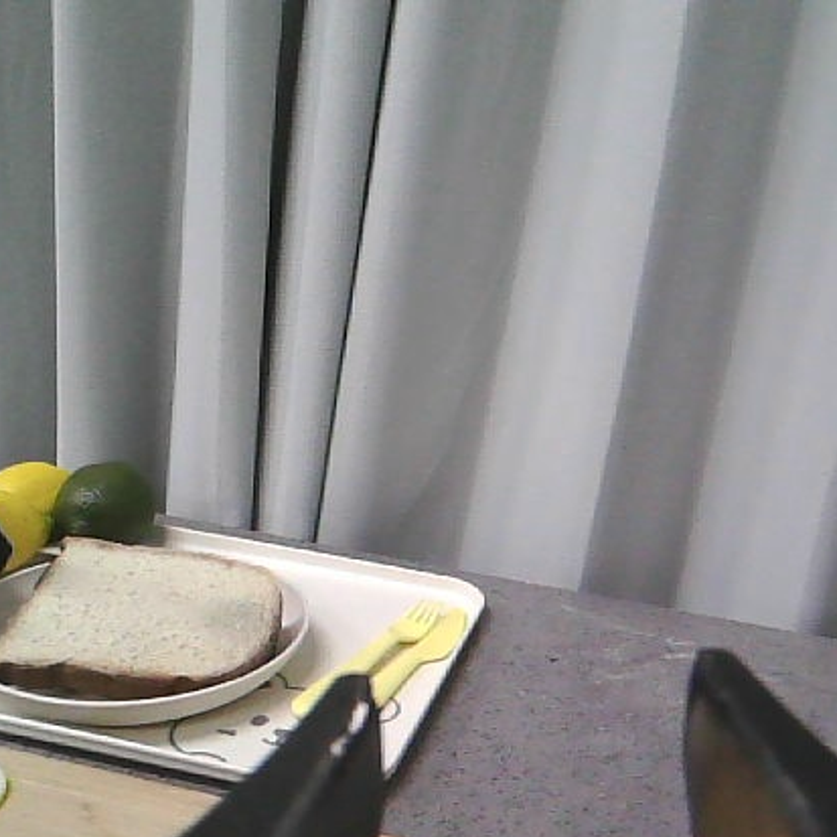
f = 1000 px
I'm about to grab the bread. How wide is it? Best guess: 5 in.
